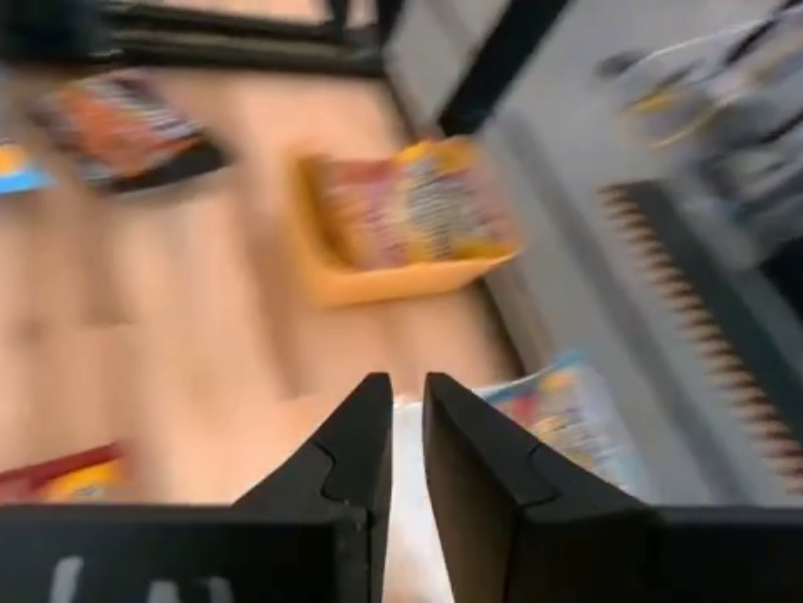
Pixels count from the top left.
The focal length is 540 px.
To separate the packet at pixel (138, 144) from the gripper, is it good advice to move the packet at pixel (138, 144) toward the camera image's right?
no
Compared with the spot now at the image centre, does the packet at pixel (138, 144) slip out of the picture later or earlier when the camera turns right?
earlier
